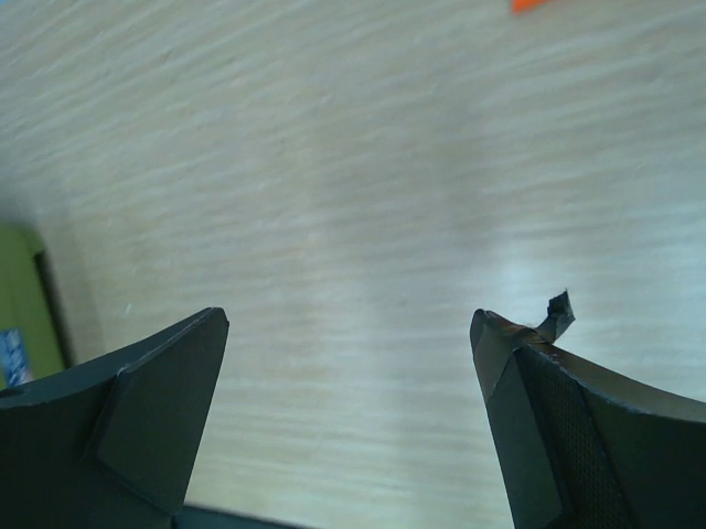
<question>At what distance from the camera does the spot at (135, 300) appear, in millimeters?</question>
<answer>It's 553 mm away.</answer>
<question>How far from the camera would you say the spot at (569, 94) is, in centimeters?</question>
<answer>The camera is 30.4 cm from the spot at (569, 94).</answer>
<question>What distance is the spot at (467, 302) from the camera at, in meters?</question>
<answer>Around 0.361 m.</answer>
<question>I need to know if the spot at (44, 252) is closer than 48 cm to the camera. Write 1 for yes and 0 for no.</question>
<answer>0</answer>
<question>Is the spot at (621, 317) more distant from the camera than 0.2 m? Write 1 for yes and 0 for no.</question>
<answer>1</answer>
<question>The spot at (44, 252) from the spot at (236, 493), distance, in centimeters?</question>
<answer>Around 44.4 cm, point to point.</answer>
